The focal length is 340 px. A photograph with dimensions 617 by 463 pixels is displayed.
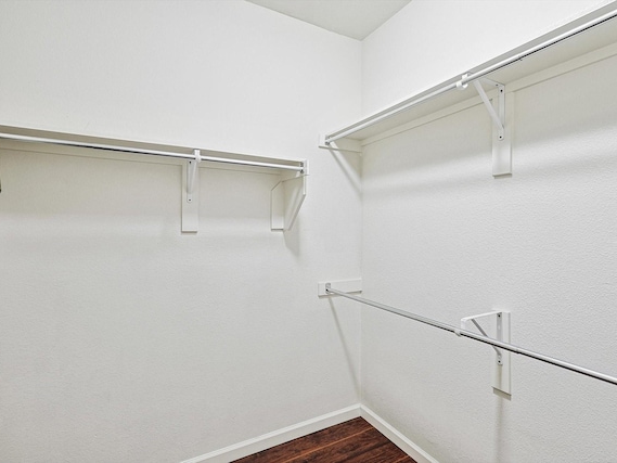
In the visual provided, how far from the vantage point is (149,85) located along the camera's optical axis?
5.16ft

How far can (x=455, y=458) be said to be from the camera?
1513 millimetres

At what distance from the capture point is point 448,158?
1.56 m

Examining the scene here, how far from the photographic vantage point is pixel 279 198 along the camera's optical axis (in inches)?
74.2

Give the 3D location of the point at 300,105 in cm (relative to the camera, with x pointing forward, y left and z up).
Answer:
(194, 4, 73)

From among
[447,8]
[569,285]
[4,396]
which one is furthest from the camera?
[447,8]

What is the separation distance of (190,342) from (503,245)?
1.48m

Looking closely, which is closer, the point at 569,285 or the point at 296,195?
the point at 569,285

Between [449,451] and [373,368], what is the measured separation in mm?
575

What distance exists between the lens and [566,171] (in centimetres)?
114

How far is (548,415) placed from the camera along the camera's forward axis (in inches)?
46.3

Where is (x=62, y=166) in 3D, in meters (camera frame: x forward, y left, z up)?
(1.42, 1.03, 0.27)

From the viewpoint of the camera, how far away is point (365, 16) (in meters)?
1.91

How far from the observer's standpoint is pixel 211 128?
1.71 metres

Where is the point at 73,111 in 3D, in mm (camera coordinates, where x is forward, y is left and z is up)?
(1437, 998, 511)

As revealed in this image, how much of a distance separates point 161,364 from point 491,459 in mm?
1498

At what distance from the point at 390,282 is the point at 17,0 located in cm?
209

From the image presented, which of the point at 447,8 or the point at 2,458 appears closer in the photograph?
the point at 2,458

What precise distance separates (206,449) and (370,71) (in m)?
2.31

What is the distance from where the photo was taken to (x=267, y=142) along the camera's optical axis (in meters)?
1.84

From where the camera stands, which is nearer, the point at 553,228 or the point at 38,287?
the point at 553,228

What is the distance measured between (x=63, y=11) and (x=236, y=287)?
142 centimetres

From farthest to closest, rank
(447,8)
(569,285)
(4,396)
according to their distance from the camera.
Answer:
(447,8)
(4,396)
(569,285)
